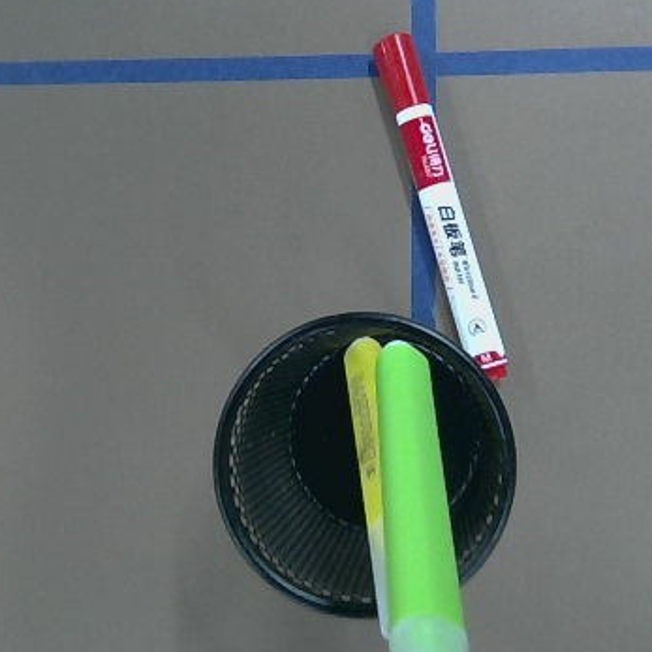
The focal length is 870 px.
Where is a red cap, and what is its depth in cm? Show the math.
Location: (395, 55)
Endpoints: (390, 37), (411, 105)
Apparent size = √((411 - 390)² + (105 - 37)²) = 71 px
Actual size ≈ 3.1 cm
Depth = focal length × actual size / apparent size = 870 × 3.1 / 71 = 38.0 cm
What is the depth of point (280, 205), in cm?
38.5
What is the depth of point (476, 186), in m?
0.379
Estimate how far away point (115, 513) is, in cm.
38.2
